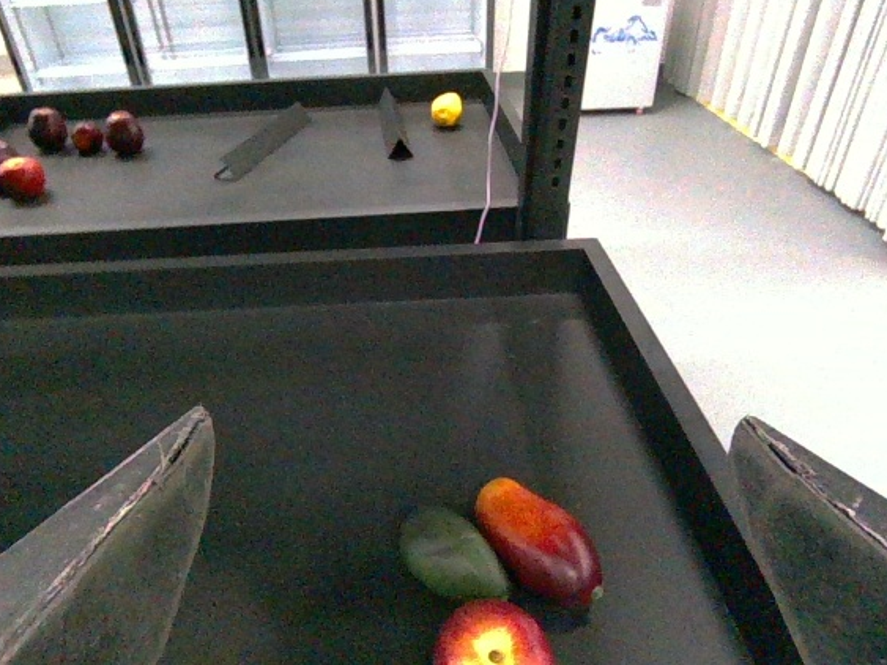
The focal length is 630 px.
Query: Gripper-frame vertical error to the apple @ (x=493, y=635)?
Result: down by 32.7cm
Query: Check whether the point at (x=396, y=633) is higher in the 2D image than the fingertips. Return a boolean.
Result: false
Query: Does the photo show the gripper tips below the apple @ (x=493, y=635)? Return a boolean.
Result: false
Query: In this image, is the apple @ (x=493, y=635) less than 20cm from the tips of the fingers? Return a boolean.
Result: false
